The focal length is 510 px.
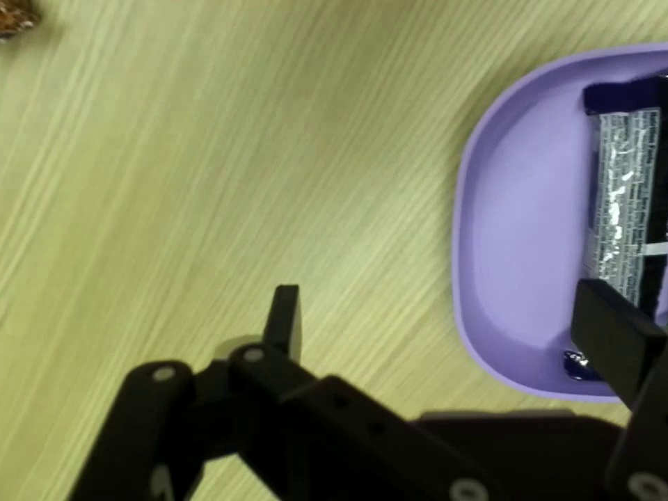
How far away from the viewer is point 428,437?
8.0 centimetres

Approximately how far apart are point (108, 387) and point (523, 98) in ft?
1.043

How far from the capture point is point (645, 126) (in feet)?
0.774

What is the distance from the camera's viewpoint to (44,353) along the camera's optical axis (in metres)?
0.348

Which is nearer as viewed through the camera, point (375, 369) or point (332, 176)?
point (332, 176)

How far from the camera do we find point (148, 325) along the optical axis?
0.331 metres

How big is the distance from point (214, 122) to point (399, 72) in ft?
0.337

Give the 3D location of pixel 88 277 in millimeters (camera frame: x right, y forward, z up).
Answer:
(-154, 322, -17)

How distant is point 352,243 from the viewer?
0.969 feet

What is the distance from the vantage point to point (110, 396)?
35.6cm

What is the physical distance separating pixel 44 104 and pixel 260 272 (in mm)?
152

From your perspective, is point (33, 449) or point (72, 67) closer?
point (72, 67)

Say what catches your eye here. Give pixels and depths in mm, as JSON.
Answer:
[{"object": "dark wrapped bar", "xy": [622, 201], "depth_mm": 247}]

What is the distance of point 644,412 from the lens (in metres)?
0.083

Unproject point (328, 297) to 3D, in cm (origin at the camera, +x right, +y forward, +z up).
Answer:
(-0.4, 31.0, -2.9)

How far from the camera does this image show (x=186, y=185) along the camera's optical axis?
0.961 ft

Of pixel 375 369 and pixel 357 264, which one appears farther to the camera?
pixel 375 369

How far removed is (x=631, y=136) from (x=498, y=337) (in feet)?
0.429
